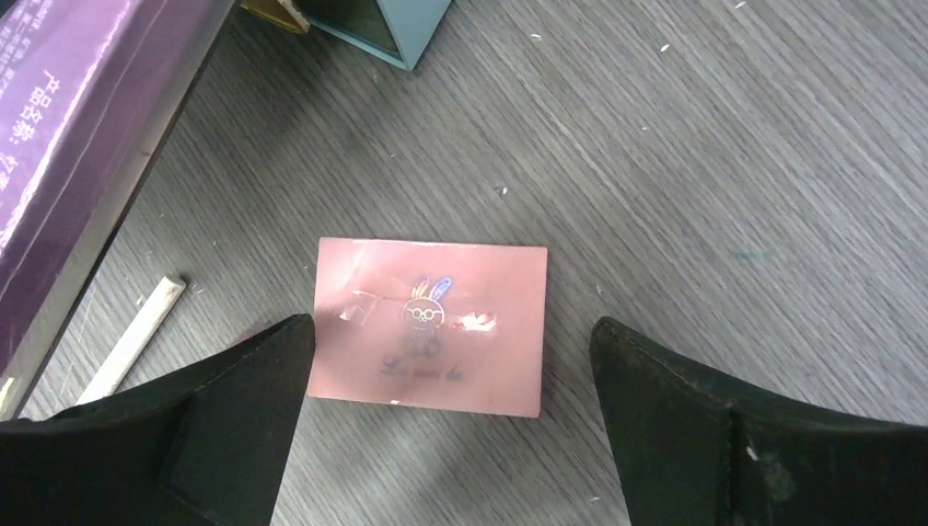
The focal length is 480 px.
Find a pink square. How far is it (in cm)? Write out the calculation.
Pixel: (430, 307)
Edge pixels: (424, 406), (431, 243)
Apparent size = √((431 - 424)² + (406 - 243)²) = 163 px
Actual size ≈ 5.2 cm
Distance = focal length · actual size / apparent size = 480 · 5.2 / 163 = 15.3 cm
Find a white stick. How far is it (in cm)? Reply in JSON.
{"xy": [130, 345], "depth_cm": 16.6}
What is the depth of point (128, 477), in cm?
6.6
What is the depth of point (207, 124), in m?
0.172
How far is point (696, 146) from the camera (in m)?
0.152
